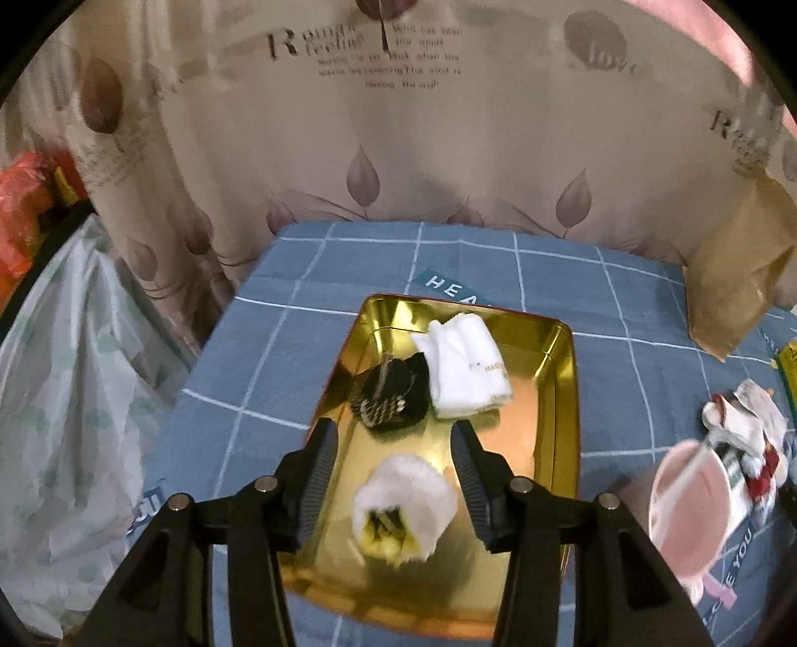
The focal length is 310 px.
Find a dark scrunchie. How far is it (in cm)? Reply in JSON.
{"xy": [391, 396], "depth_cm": 21.9}
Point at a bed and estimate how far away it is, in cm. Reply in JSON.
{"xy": [279, 359], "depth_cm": 28.2}
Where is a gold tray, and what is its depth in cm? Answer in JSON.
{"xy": [558, 398], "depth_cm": 21.6}
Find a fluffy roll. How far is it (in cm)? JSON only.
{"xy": [404, 503], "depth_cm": 15.5}
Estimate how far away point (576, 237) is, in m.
0.360
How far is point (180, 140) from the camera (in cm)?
25.1
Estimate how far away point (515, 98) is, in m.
0.228
